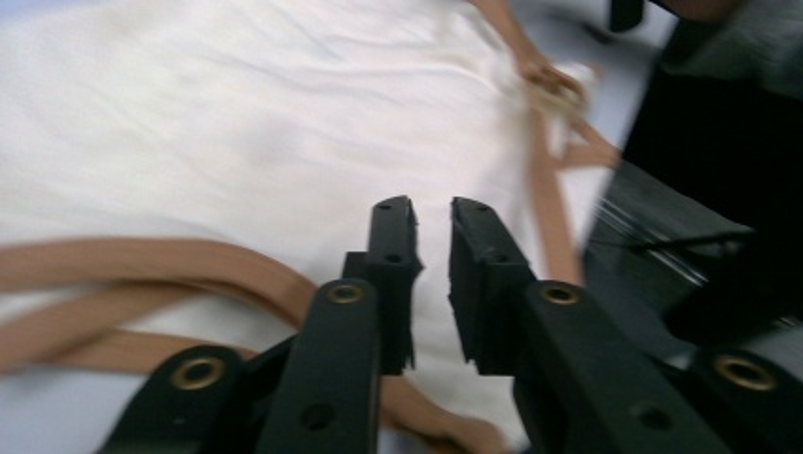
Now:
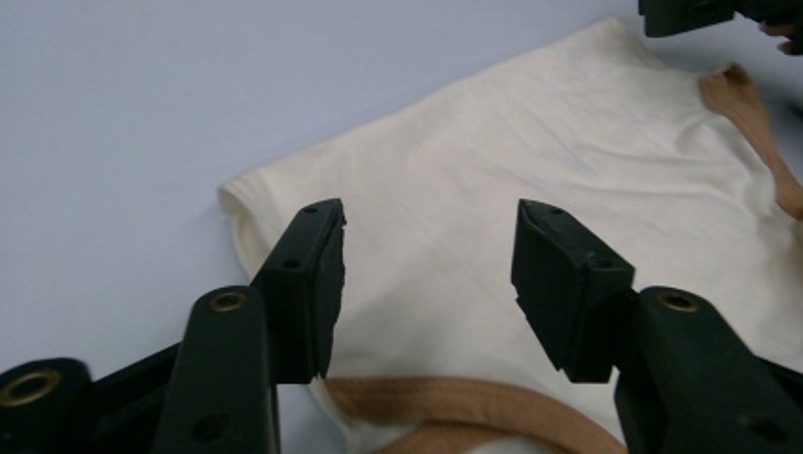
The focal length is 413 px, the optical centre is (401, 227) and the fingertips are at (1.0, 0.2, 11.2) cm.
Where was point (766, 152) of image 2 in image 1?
[507, 33]
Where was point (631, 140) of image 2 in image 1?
[385, 30]
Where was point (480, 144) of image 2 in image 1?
[209, 36]
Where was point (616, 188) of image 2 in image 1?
[359, 70]
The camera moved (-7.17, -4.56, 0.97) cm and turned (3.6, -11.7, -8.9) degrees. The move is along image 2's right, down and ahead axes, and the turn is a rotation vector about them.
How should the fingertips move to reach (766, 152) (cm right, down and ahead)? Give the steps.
Match in image 1: (507, 33)
Lens distortion: small
Without the rotation = (507, 33) rotated by (-3.6, 11.7, 8.9) degrees = (628, 75)
Disparity in x = 628 - 766 = -138 px
Pixels from centre = 628 - 401 = 227 px
Depth = (focal length · move right - pixels from centre · move ahead) / disparity = (413 · (-7.17) - 227 · 0.97) / (-138) = (-2961.21 - 220.19) / (-138) = -3181.4 / (-138) = 23.1 cm
Right of the camera ≈ 20.7 cm
Down from the camera ≈ -4.2 cm
From the fingertips = (right, down, depth) - fingertips = (20.7, -4.2, 23.1) - (1.0, 0.2, 11.2) = (19.7, -4.4, 11.9) cm
Between the fingers? no
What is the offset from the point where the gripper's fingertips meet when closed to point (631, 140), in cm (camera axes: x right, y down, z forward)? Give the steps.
Match in image 1: (385, 30)
Lens distortion: small
Without the rotation = (385, 30) rotated by (-3.6, 11.7, 8.9) degrees = (498, 64)
Disparity in x = 498 - 631 = -133 px
Pixels from centre = 498 - 401 = 97 px
Depth = (focal length · move right - pixels from centre · move ahead) / disparity = (413 · (-7.17) - 97 · 0.97) / (-133) = (-2961.21 - 94.09) / (-133) = -3055.3 / (-133) = 23.0 cm
Right of the camera = (x - centre x) · depth / focal length = (631 - 401) · 23.0 / 413 = 12.8 cm
Down from the camera = (y - centre y) · depth / focal length = (140 - 227) · 23.0 / 413 = -4.8 cm
From the fingertips = (right, down, depth) - fingertips = (12.8, -4.8, 23.0) - (1.0, 0.2, 11.2) = (11.8, -5.0, 11.8) cm
Between the fingers? no
